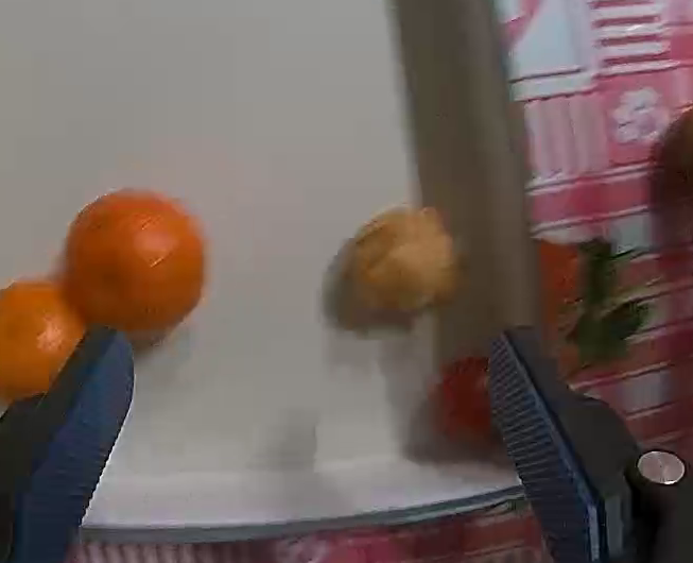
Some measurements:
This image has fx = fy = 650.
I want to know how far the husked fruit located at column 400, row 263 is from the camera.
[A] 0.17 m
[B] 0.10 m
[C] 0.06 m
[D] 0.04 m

[A]

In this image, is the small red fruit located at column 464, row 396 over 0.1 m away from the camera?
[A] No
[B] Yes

[B]

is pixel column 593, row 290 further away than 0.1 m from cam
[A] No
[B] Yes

[B]

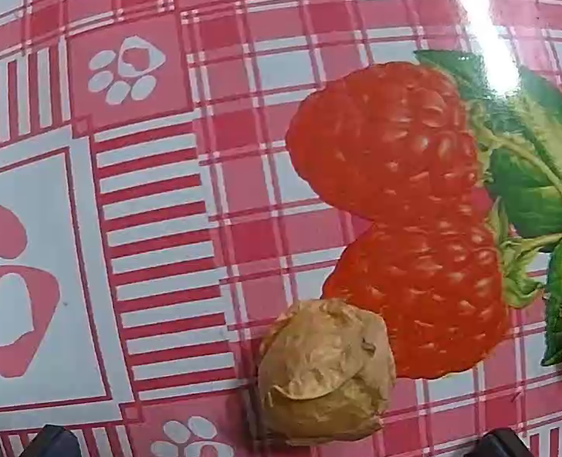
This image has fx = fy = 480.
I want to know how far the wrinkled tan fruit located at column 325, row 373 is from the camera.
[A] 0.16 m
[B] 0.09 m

[B]

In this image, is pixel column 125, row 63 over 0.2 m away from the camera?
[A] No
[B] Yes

[A]

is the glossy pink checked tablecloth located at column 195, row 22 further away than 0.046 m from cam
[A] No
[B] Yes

[B]

